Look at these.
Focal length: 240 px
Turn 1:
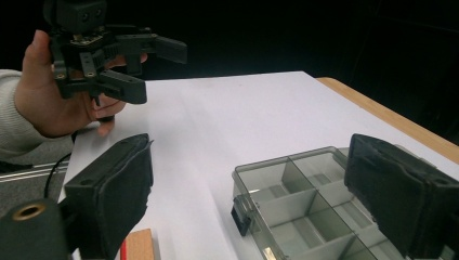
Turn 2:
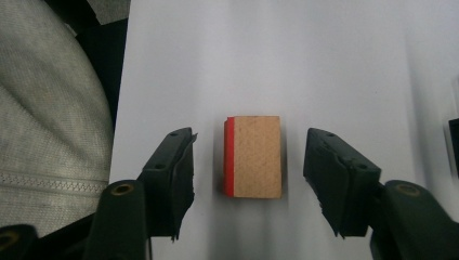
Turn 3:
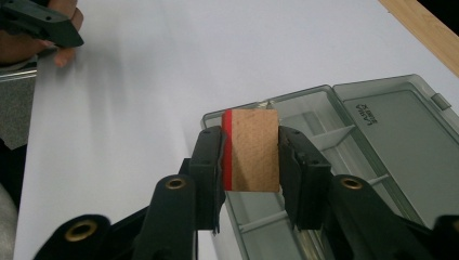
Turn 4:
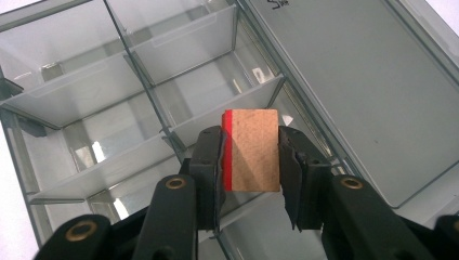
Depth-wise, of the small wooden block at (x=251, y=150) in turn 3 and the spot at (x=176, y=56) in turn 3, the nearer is the small wooden block at (x=251, y=150) in turn 3.
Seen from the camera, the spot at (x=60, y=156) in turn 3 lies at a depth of 0.227 metres.
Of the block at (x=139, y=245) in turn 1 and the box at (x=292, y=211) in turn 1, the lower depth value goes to the block.
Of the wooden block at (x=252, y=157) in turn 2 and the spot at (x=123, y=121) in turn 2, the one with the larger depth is the spot at (x=123, y=121) in turn 2.
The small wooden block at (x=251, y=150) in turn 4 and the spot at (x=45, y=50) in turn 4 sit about 0.149 metres from each other.
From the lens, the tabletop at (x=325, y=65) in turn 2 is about 0.121 metres away.
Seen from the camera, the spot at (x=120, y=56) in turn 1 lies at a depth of 0.281 metres.
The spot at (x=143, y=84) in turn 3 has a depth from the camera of 0.272 metres.
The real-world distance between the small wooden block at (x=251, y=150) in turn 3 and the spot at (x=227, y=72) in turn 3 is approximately 0.213 metres.
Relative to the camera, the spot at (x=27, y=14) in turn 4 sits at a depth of 0.124 metres.
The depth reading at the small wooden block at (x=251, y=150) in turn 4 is 0.086 metres.
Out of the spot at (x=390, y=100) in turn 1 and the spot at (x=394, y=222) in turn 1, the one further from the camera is the spot at (x=390, y=100) in turn 1.
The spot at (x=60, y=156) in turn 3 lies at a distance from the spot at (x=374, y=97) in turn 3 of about 0.331 metres.
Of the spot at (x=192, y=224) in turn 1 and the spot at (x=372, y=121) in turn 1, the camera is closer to the spot at (x=192, y=224) in turn 1.
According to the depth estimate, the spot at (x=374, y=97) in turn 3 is 0.255 metres from the camera.
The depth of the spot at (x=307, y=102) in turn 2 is 0.119 metres.
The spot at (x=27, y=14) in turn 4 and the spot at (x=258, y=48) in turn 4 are 0.134 metres apart.
